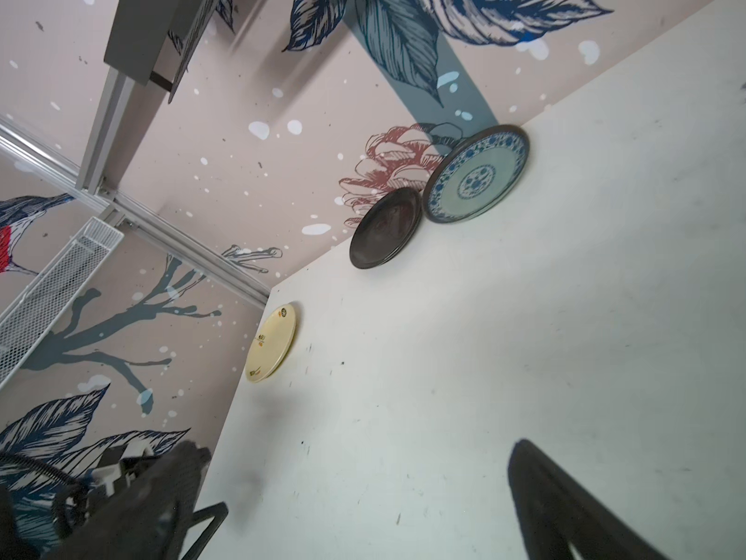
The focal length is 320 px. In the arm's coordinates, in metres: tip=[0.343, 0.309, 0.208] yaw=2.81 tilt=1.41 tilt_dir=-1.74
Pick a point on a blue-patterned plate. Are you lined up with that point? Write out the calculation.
Blue-patterned plate: at (479, 171)
Going straight down, the gripper lands at: (587, 559)
Gap right in the picture: about 0.073 m, ignoring height (the point only appears left of the landing spot because of the viewpoint)
Gap up in the picture: about 0.372 m
Picture right, in the arm's axes = (cos(yaw), sin(yaw)) = (cos(2.81), sin(2.81)) = (-0.946, 0.326)
Picture up, in the arm's axes = (-sin(yaw), cos(yaw)) = (-0.326, -0.946)
Move = gap right * picture right + gap up * picture up = 0.073 * (-0.946, 0.326) + 0.372 * (-0.326, -0.946) = (-0.190, -0.328) m
Target = tip + move = (0.343, 0.309) + (-0.190, -0.328) = (0.153, -0.019) m
Distance to move = sqrt((-0.190)^2 + (-0.328)^2) = 0.379 m
Lined up (within 0.02 m)? 0.379 >= 0.02, so no
